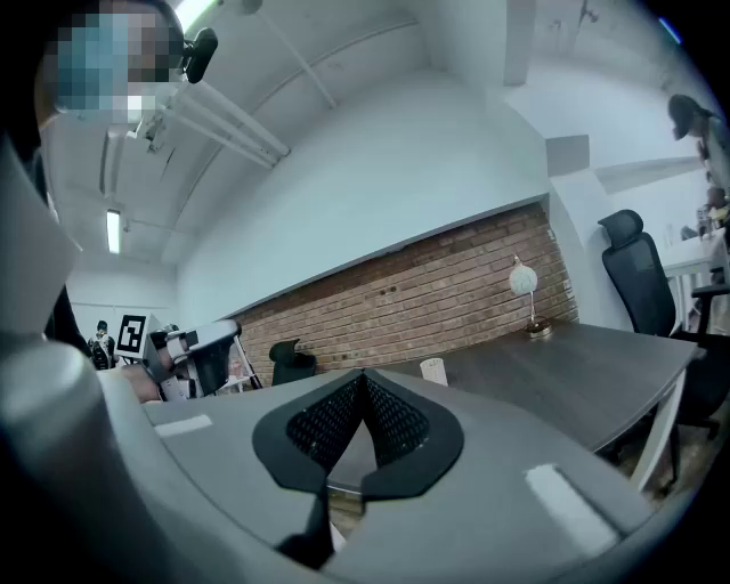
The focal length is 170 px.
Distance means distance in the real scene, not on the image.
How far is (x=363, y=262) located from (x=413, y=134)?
0.967m

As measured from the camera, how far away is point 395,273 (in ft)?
3.463

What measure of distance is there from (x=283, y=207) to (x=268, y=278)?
61.9cm

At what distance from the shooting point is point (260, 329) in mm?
1513

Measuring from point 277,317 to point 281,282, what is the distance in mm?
380

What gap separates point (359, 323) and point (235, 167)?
2558 mm

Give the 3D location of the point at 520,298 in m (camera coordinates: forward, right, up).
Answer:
(0.764, 0.854, -0.060)

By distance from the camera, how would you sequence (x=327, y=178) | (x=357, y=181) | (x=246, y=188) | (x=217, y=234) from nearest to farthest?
(x=357, y=181), (x=327, y=178), (x=246, y=188), (x=217, y=234)

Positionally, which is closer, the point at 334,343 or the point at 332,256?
the point at 332,256

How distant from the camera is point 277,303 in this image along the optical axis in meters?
1.428

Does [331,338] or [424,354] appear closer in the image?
[424,354]

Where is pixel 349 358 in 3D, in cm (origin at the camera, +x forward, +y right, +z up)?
(113.0, -11.5, -49.1)

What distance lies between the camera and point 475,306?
0.864 metres

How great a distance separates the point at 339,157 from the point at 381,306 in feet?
3.757

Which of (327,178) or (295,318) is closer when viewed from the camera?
(327,178)

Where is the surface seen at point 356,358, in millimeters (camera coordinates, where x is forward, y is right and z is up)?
(1113, -67, -483)

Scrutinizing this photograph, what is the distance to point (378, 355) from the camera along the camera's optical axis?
1058 millimetres

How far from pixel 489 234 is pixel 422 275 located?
470 millimetres

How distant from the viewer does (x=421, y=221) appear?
0.878 m

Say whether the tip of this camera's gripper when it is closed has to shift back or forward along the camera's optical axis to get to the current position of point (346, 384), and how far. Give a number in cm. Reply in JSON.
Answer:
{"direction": "back", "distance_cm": 1.8}

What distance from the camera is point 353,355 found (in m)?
1.122

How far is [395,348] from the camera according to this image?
1020 mm

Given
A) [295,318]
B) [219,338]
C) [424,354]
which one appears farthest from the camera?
[295,318]

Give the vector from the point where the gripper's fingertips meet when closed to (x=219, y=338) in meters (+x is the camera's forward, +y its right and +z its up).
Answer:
(0.085, -0.197, -0.018)

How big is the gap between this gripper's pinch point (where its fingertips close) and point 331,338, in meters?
1.159

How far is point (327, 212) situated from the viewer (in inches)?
43.96

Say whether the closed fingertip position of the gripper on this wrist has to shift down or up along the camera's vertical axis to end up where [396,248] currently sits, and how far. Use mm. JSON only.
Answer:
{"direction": "up", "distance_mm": 283}
